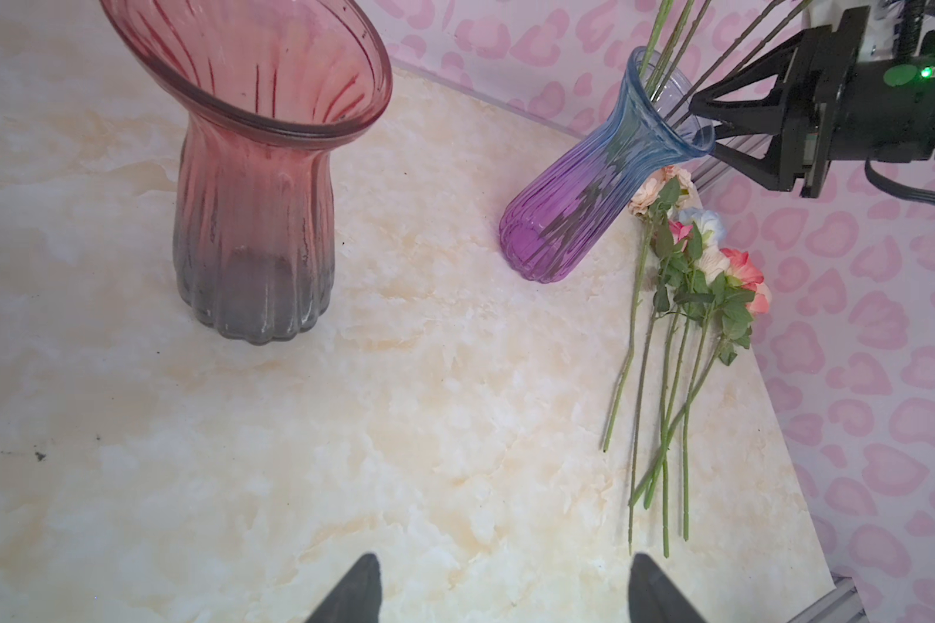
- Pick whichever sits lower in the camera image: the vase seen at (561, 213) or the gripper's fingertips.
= the gripper's fingertips
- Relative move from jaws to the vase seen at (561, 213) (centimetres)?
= 6.8 to the right / 2.3 up / 37.0 forward
